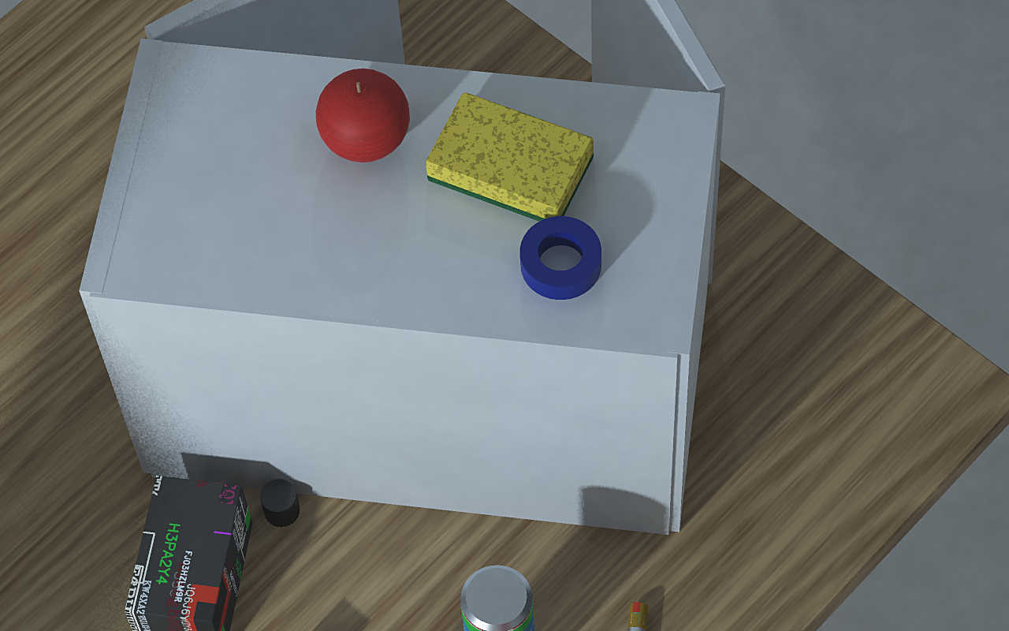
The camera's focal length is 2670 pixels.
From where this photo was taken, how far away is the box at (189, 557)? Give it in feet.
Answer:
6.7 feet
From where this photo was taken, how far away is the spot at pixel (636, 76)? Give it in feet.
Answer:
7.1 feet
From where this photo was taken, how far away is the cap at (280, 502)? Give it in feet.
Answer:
6.9 feet
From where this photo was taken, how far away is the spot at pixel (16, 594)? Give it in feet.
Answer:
7.0 feet
